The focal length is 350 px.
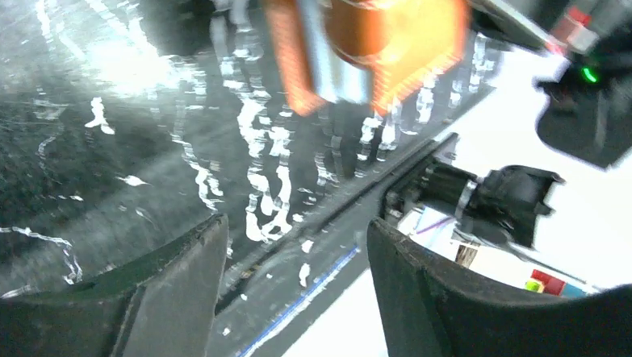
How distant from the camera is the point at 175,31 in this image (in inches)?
5.90

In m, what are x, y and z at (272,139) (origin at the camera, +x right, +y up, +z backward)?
(-0.028, 0.025, -0.224)

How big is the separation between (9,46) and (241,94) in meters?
0.101

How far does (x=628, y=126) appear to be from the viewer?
0.233 m

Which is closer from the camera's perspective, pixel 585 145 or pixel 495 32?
pixel 495 32

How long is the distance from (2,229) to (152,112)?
7.3 centimetres

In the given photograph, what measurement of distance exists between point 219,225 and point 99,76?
7.6 cm

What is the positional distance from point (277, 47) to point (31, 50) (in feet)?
0.382

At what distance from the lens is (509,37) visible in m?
0.174

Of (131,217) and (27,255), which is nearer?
(27,255)

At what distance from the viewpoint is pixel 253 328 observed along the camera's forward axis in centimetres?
29.5

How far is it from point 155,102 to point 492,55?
1.709ft

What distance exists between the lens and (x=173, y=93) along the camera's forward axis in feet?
0.525

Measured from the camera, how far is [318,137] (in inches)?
10.32

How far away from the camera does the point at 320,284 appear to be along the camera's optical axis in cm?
36.0

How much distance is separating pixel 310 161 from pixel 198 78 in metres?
0.117

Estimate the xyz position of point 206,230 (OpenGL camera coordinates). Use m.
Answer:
(-0.038, -0.018, -0.120)

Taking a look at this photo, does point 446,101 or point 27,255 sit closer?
point 27,255

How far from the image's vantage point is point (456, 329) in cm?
6.6

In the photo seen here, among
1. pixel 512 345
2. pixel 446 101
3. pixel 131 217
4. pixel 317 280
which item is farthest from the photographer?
pixel 446 101

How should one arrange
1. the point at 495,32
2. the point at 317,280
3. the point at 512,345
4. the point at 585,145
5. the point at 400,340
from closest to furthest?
the point at 512,345, the point at 400,340, the point at 495,32, the point at 585,145, the point at 317,280

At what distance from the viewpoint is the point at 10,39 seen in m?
0.109

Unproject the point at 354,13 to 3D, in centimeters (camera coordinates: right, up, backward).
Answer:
(1.1, 4.7, -9.9)
